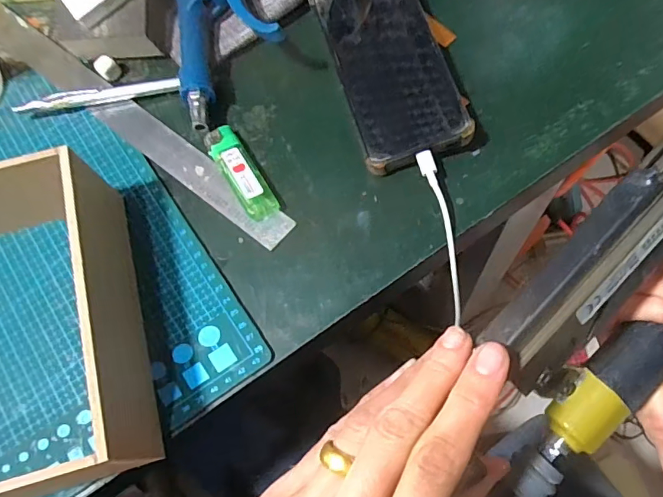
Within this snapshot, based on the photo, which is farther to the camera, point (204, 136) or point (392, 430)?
point (204, 136)

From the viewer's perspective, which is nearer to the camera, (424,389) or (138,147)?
(424,389)

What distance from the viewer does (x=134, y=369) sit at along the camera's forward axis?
28.3 cm

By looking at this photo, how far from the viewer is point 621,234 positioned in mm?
164

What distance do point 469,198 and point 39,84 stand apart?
331 millimetres

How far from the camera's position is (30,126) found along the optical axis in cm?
38.3

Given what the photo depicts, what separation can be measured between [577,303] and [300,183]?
0.727 feet

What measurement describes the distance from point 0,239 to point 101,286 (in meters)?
0.118

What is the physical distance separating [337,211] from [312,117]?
0.253ft

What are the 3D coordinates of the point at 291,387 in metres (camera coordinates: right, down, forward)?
(-0.038, 0.142, 0.468)

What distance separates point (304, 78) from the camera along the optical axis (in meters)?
0.374

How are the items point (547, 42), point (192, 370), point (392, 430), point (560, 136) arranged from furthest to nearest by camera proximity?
1. point (547, 42)
2. point (560, 136)
3. point (192, 370)
4. point (392, 430)

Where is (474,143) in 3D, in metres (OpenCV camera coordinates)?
(0.105, -0.075, 0.337)

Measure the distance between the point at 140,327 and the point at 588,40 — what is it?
394 mm

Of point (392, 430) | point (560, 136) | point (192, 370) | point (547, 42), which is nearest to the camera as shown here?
point (392, 430)

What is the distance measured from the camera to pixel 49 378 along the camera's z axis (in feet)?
1.003

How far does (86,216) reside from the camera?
289 mm

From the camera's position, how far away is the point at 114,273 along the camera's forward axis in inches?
11.89

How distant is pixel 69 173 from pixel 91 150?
8.4 centimetres

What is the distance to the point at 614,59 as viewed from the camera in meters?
0.359

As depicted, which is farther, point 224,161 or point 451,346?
point 224,161

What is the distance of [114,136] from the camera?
373mm

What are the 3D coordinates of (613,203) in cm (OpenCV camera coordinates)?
(10.9, -1.7, 17.0)
